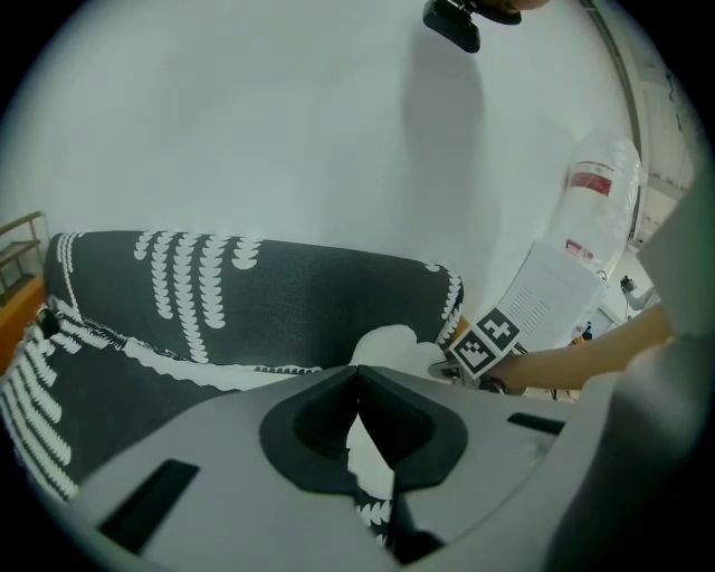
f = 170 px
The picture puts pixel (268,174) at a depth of 25.4 centimeters.
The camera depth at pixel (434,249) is 39.3 centimeters.
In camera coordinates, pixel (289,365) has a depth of 36.2 centimeters.
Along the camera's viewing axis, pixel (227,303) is 27.4 centimeters out.
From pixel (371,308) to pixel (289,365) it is 23.5 centimeters.
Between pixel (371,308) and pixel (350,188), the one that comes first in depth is pixel (350,188).
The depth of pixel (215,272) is 25.8 centimeters.
